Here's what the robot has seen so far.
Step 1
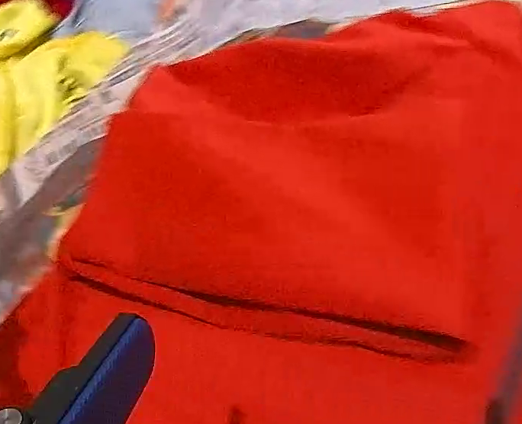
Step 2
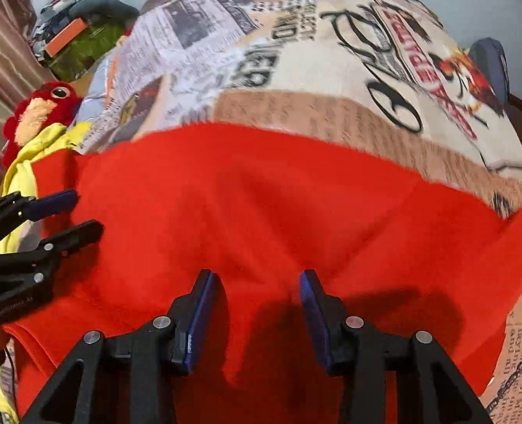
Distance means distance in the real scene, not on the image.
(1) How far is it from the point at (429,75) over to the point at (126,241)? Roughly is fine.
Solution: 393 mm
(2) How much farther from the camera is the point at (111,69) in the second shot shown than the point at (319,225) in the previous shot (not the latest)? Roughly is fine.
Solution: 163 mm
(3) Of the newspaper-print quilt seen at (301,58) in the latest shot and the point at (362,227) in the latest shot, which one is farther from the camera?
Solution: the newspaper-print quilt seen at (301,58) in the latest shot
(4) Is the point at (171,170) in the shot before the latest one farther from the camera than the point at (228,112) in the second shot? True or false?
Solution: true
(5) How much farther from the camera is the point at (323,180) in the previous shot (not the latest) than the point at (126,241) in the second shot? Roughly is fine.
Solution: 107 mm
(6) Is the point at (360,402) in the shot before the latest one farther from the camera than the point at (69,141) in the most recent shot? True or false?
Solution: false
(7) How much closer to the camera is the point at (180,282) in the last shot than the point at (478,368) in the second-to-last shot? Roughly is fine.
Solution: 56 mm
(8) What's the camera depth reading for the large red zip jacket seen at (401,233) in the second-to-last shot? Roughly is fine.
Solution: 208 mm
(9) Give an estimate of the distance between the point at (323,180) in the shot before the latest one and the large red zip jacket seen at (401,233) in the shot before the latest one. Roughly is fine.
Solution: 56 mm
